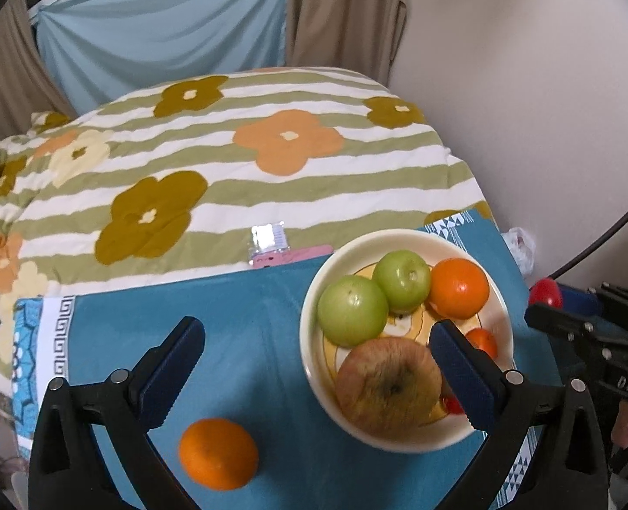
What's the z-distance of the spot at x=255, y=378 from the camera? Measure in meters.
0.198 m.
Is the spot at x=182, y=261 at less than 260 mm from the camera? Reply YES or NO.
NO.
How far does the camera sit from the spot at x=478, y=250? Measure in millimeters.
278 mm.
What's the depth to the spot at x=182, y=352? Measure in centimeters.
8.6 cm.
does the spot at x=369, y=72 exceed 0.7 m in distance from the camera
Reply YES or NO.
YES.
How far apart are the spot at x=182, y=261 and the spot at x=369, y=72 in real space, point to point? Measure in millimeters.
1286 mm.
